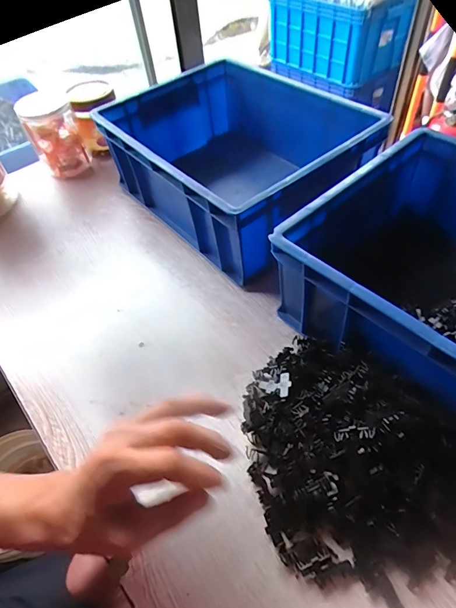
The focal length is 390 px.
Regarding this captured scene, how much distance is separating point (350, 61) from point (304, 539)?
6.461ft

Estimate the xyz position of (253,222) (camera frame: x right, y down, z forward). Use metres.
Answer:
(0.028, -0.090, 0.426)

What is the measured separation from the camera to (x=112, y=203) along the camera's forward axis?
0.682m

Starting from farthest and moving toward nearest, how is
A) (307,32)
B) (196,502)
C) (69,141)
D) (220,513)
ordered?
(307,32)
(69,141)
(220,513)
(196,502)

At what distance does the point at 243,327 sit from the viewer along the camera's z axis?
464mm

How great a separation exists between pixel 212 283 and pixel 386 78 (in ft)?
6.406

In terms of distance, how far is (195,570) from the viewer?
12.36 inches

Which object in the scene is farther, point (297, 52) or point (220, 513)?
point (297, 52)

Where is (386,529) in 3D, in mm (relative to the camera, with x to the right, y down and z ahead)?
(123, 175, 299)

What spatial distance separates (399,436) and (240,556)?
164 millimetres

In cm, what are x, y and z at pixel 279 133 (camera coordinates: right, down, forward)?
(8.0, -26.8, 60.7)

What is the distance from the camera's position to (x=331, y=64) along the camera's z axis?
1820 mm

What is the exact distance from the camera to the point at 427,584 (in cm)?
29.3

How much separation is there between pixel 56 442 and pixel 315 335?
292 mm

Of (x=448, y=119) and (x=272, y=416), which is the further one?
(x=448, y=119)

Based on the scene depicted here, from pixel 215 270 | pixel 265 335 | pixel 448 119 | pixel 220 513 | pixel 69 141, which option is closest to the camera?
pixel 220 513

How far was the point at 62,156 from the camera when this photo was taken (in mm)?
681

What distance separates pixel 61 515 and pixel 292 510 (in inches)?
7.20

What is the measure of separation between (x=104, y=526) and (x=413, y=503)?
0.231 meters

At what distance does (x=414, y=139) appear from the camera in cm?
44.4

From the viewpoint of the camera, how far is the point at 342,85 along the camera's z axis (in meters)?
1.818

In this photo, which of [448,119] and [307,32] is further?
[307,32]

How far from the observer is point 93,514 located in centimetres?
25.7
